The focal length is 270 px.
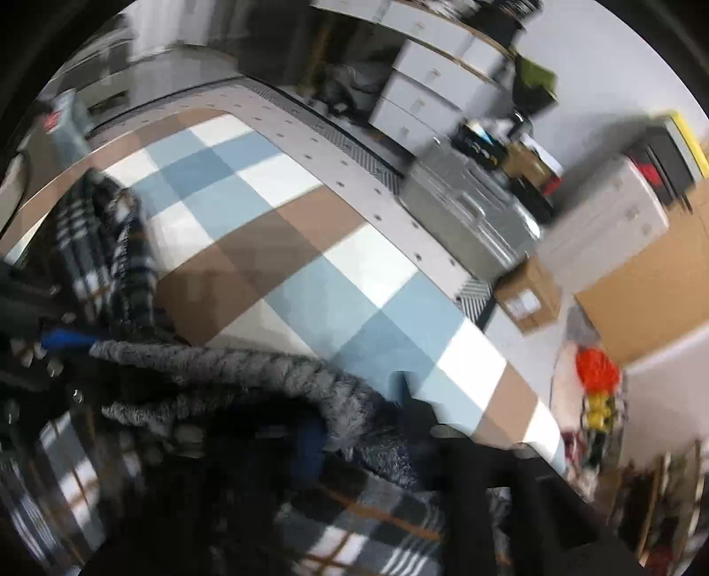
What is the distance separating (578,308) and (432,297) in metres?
1.62

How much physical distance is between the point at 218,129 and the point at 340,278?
24.2 cm

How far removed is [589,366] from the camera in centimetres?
93.5

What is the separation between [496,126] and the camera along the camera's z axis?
668 millimetres

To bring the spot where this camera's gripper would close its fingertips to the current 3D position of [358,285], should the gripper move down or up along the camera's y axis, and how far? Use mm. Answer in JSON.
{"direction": "up", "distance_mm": 52}

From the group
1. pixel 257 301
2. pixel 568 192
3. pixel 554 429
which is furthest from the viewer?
pixel 568 192

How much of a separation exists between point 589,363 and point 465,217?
37.01 inches

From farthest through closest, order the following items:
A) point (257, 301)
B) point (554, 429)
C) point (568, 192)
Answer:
point (568, 192)
point (554, 429)
point (257, 301)

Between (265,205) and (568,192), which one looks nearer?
(265,205)

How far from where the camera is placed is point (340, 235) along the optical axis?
0.725 ft

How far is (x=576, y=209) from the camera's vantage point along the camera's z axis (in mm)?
691

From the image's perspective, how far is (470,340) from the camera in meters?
0.23

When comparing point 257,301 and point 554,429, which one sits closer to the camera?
point 257,301

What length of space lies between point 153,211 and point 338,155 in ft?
3.31

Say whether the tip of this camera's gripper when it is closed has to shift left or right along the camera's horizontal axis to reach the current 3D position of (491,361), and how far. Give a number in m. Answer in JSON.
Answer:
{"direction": "right", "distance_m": 0.119}

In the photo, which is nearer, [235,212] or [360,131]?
[235,212]

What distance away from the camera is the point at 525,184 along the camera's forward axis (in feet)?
2.23

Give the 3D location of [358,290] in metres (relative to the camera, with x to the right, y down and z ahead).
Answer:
(-0.002, -0.012, 0.202)

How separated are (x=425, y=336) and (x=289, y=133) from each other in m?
1.15

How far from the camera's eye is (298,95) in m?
1.17

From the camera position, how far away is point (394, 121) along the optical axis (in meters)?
0.96

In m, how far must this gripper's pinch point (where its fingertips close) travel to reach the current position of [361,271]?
0.10

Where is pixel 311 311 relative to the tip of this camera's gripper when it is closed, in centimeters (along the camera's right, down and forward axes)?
(-3.4, -3.3, 5.0)

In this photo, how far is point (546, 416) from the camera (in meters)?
0.23

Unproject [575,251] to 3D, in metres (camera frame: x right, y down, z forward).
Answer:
(0.784, -0.203, 0.766)

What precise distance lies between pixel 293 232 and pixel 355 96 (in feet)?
4.08

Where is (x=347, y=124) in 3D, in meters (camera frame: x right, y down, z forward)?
(-0.070, -0.897, 1.139)
